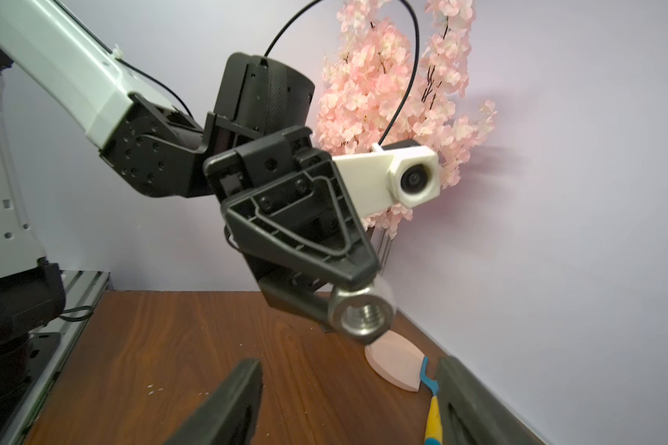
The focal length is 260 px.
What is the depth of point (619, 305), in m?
0.439
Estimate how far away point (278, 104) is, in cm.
20.3
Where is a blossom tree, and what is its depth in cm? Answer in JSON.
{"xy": [367, 77], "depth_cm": 52.6}
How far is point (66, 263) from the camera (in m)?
0.565
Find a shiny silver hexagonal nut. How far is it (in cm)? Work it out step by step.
Location: (369, 325)
Edge pixels: (329, 320), (395, 304)
Span in pixels = √((395 − 329)² + (320 − 304)²) = 68 px
Real span ≈ 2.8 cm
Distance from the camera = focal length × real span / span in pixels = 260 × 2.8 / 68 = 10.7 cm
